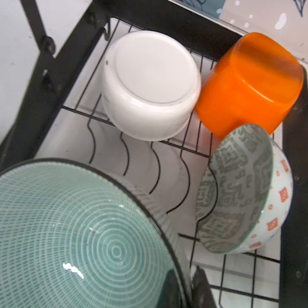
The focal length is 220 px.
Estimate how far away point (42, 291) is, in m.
0.123
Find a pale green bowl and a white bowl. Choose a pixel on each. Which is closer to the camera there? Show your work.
Pale green bowl: at (64, 253), depth: about 13.0 cm
White bowl: at (148, 81), depth: about 21.5 cm
Compare the depths: 13.0 < 21.5
Closer to the camera: pale green bowl
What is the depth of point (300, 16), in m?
0.405
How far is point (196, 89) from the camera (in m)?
0.229
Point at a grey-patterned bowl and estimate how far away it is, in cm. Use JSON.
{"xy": [239, 190], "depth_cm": 25.6}
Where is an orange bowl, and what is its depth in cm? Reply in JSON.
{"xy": [250, 81], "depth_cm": 21.9}
